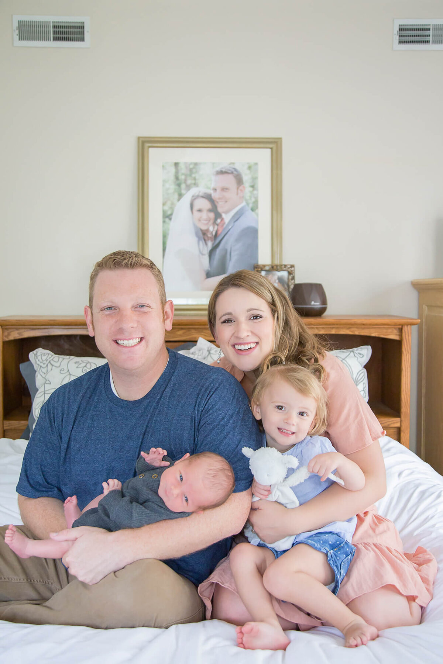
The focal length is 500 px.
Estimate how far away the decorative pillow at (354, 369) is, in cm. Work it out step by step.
Endpoints: (330, 351), (367, 402)
True size ≈ 29.8 cm
Size in pixels = sqrt((367 - 330)^2 + (402 - 351)^2) = 63 px
Depth = focal length * true size / size in pixels = 500 * 29.8 / 63 = 236.5 cm
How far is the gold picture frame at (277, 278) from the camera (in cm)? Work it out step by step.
Endpoints: (254, 270), (294, 270)
True size ≈ 21.8 cm
Size in pixels = 294 - 254 = 40 px
Depth = focal length * true size / size in pixels = 500 * 21.8 / 40 = 272.5 cm
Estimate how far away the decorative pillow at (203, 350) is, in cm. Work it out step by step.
Endpoints: (178, 351), (222, 356)
True size ≈ 21.0 cm
Size in pixels = sqrt((222 - 178)^2 + (356 - 351)^2) = 44 px
Depth = focal length * true size / size in pixels = 500 * 21.0 / 44 = 238.6 cm
